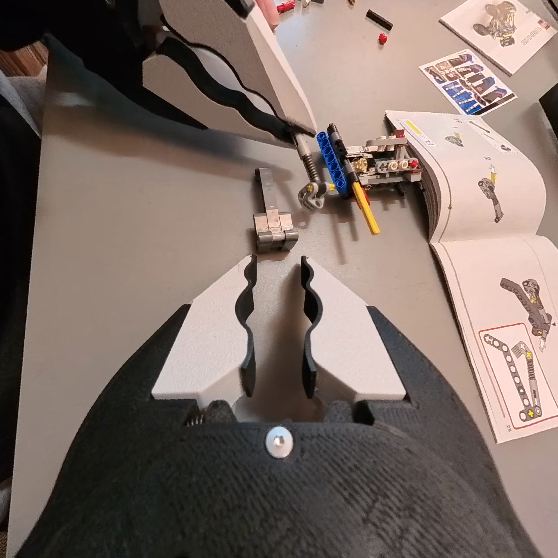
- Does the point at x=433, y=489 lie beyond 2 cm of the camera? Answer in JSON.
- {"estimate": true}
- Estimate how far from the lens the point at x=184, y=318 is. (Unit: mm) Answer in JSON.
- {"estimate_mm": 86}
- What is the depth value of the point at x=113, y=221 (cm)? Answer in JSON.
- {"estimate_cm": 15.0}
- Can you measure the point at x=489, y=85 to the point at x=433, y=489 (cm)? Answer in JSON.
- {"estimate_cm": 37.7}
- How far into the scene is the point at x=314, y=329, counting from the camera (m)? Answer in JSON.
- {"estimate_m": 0.082}
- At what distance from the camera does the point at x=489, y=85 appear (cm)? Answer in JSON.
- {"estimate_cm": 25.0}
